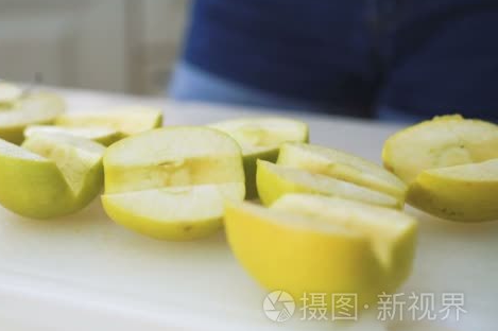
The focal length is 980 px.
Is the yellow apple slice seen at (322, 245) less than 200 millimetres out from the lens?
no

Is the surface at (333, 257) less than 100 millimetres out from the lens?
no

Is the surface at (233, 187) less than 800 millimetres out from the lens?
yes

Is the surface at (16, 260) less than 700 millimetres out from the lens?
yes

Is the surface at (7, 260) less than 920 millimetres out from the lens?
yes

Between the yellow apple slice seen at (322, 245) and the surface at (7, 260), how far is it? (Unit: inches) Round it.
The distance is about 6 inches.

